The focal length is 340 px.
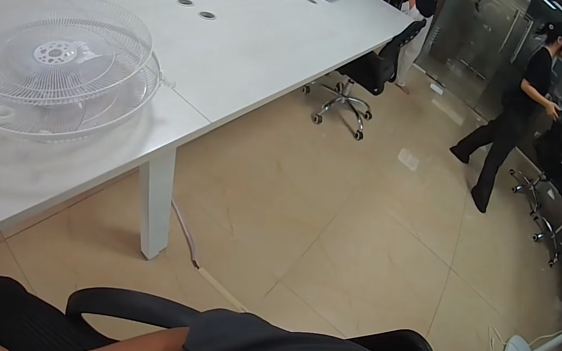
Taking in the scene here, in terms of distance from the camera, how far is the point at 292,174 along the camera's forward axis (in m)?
1.932

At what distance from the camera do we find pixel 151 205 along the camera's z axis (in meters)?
1.018

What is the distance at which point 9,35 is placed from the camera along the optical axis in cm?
53.6

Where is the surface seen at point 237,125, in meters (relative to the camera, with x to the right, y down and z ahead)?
(-0.255, -0.294, 1.930)

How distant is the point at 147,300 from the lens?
0.606 m

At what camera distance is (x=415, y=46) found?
310.4 centimetres

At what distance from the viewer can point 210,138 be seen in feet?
5.734

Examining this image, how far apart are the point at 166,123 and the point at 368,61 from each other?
1599 millimetres

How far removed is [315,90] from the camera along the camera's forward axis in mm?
2577

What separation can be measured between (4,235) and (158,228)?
0.673m

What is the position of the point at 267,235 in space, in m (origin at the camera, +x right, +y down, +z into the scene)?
(-0.057, 0.280, 1.565)

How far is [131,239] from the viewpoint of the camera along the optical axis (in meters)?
1.241

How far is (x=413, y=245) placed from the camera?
1875 mm

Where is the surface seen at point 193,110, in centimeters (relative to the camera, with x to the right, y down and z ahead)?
(-19.7, -14.8, 73.0)
